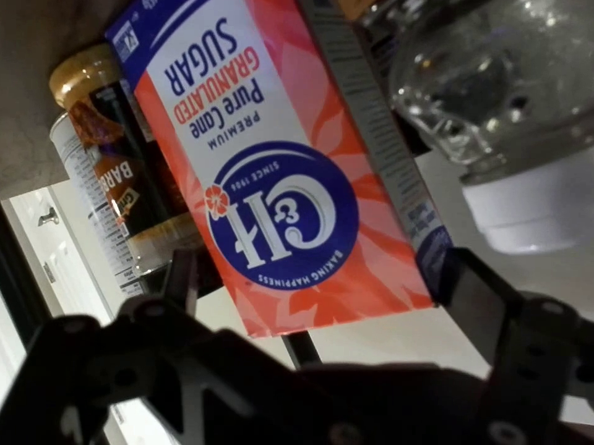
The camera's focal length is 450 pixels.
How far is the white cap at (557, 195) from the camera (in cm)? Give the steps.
Physical size: about 1.8 cm
Edge pixels: (547, 164), (574, 245)
Size in the image = sqrt((574 - 547)^2 + (245 - 164)^2) = 85 px
Distance from the camera = focal length * physical size / size in the image = 450 * 1.8 / 85 = 9.5 cm
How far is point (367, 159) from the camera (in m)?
0.151
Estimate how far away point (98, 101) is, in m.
0.228
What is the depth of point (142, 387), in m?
0.116
